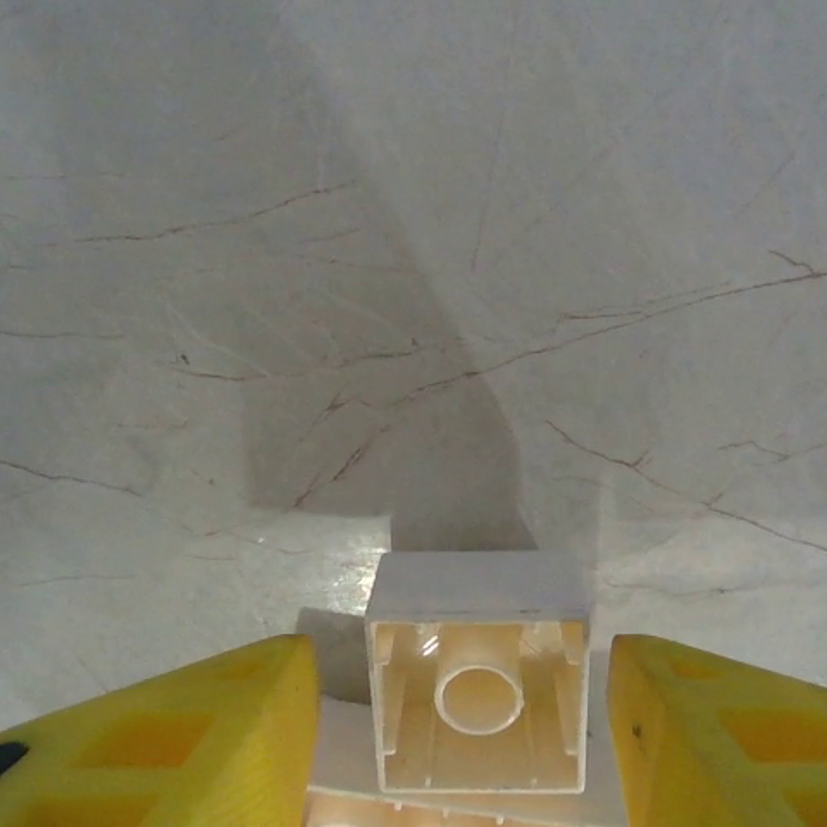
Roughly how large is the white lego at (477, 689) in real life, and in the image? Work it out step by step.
Real size ≈ 3.5 cm
Edge pixels: (477, 552), (477, 791)
Size in the image = 791 - 552 = 239 px
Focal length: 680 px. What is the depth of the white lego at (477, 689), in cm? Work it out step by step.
Depth = focal length · real size / size in the image = 680 · 3.5 / 239 = 10.0 cm
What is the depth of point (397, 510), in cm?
11.5
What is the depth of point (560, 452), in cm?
11.1
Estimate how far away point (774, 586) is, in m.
0.117
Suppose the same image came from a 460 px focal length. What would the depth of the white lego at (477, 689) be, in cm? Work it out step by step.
Depth = focal length · real size / size in the image = 460 · 3.5 / 239 = 6.7 cm
